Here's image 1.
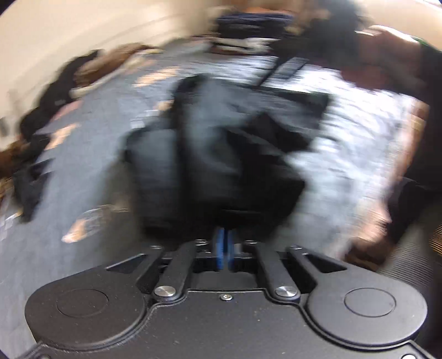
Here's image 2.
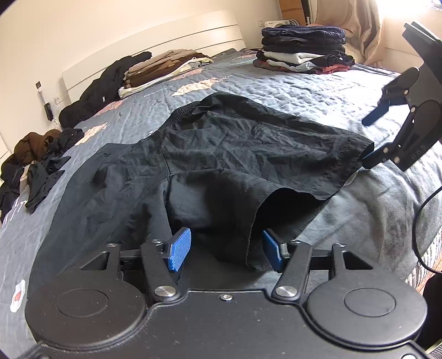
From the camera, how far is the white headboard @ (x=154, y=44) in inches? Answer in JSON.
{"value_in": 55.2}
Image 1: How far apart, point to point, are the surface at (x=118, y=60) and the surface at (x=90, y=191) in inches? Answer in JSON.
{"value_in": 49.2}
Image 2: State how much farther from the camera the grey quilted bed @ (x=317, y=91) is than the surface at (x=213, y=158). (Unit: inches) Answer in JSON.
{"value_in": 6.6}
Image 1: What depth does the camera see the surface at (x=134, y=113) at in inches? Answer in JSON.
{"value_in": 21.8}
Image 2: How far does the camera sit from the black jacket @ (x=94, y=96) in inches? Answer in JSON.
{"value_in": 43.5}
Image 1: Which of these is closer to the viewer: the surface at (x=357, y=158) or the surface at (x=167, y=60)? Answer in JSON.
{"value": "surface at (x=357, y=158)"}
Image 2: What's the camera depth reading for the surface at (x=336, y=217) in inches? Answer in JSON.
{"value_in": 7.1}
